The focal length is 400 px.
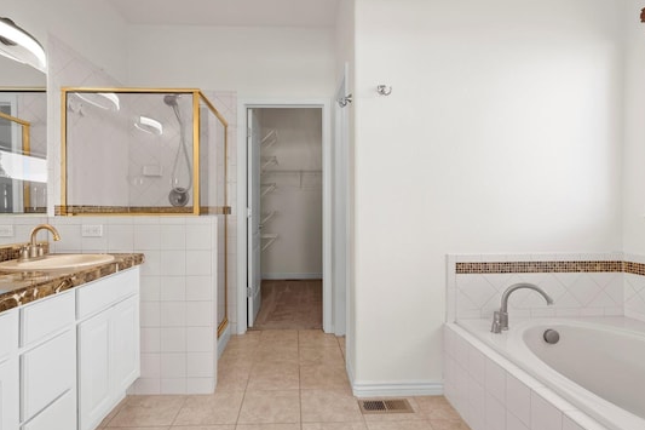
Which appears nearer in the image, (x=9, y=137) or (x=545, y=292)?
(x=9, y=137)

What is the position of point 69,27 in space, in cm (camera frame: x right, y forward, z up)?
(-161, 246, 119)

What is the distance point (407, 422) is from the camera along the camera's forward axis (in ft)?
6.84

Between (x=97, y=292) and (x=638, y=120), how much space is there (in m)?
3.03

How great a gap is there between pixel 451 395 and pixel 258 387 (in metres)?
1.13

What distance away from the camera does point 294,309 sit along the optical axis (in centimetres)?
423

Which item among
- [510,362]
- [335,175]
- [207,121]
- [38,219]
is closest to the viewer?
[510,362]

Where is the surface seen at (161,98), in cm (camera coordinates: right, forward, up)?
(-101, 245, 73)

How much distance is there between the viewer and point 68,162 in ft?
7.81

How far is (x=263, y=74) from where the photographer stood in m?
3.39

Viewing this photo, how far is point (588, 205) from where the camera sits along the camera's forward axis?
2440mm

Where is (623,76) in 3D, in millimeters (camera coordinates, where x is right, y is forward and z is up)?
(1779, 2439, 817)

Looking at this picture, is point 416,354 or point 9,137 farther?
point 416,354

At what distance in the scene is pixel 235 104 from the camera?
3364mm

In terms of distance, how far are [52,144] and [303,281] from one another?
4.08 meters

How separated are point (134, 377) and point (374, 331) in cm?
138

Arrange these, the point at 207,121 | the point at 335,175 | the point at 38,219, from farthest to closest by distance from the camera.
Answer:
the point at 335,175, the point at 207,121, the point at 38,219

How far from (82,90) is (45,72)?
0.21 m

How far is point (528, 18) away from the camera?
2390 mm

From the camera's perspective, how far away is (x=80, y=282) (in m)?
1.65

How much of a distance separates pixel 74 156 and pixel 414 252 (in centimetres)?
215

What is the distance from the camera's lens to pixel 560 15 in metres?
2.41
